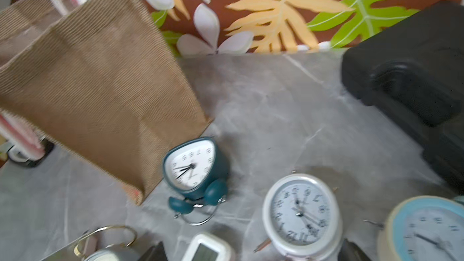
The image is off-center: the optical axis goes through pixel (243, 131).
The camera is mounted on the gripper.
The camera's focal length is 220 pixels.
<question>xyz of the teal alarm clock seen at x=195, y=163 relative to the camera, in millimeters, axes x right, y up, z backward.</question>
<answer>(-73, -45, -326)</answer>
